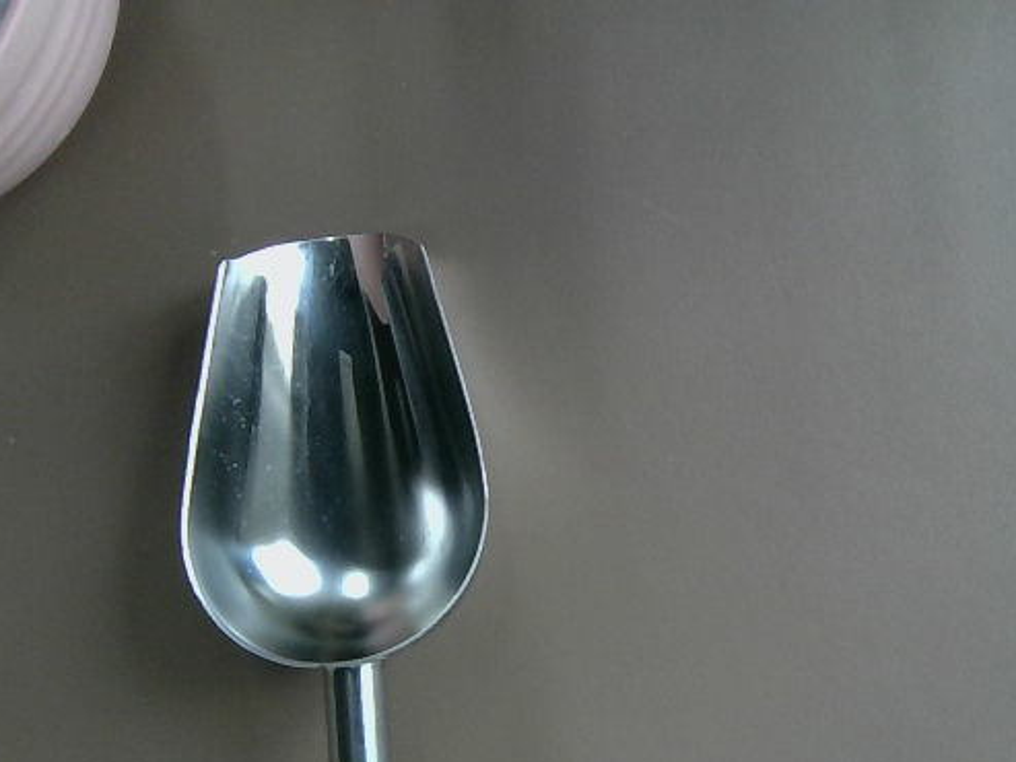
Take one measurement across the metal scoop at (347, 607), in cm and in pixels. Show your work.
Real size ≈ 7.7 cm
Opposite edges: (202, 607), (454, 607)
Size in the image = 454 - 202 = 252 px
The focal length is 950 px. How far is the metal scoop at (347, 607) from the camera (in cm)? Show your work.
Depth = focal length · real size / size in the image = 950 · 7.7 / 252 = 29.0 cm
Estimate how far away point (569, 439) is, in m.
0.331
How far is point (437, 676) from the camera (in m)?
0.335
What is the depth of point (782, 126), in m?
0.325
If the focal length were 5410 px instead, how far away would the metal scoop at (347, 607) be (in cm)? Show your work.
Depth = focal length · real size / size in the image = 5410 · 7.7 / 252 = 165.3 cm
